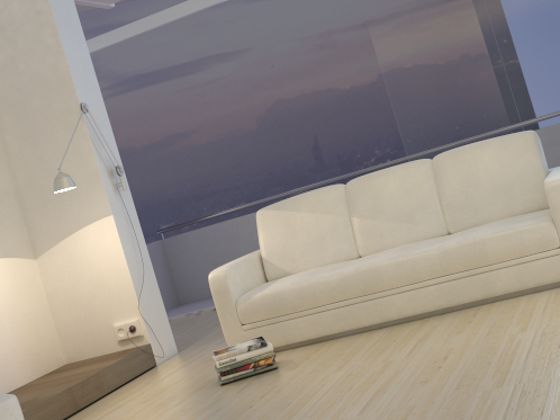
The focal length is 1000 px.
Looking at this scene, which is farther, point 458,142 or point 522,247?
point 458,142

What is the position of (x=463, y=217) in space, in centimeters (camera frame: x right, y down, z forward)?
(110, 5, 605)

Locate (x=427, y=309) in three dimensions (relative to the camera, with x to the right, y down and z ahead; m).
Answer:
(0.82, 0.55, 5.63)

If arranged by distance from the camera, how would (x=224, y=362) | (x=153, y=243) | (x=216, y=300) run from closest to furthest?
(x=224, y=362) < (x=216, y=300) < (x=153, y=243)

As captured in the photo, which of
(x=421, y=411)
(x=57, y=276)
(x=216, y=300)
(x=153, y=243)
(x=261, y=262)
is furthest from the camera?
(x=153, y=243)

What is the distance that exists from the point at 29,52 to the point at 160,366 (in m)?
2.38

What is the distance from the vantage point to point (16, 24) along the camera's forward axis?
22.7 feet

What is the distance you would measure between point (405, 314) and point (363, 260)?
42 cm

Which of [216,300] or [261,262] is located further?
[261,262]

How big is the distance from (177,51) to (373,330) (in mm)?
8707

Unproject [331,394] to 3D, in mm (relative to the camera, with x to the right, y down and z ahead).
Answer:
(220, 804, 4395)

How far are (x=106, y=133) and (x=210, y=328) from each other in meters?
2.00

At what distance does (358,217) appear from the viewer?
20.7 ft

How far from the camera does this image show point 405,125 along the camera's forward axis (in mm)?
8754

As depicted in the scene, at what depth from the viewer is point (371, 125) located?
14.6 m

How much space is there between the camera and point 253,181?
45.7 ft

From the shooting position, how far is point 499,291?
5486mm

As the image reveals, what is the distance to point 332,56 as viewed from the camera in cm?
1451

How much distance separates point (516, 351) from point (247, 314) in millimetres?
2124

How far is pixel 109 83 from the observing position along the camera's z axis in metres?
13.4

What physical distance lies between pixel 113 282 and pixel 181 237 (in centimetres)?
389

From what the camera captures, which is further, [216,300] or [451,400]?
[216,300]

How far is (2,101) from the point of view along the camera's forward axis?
7.03m
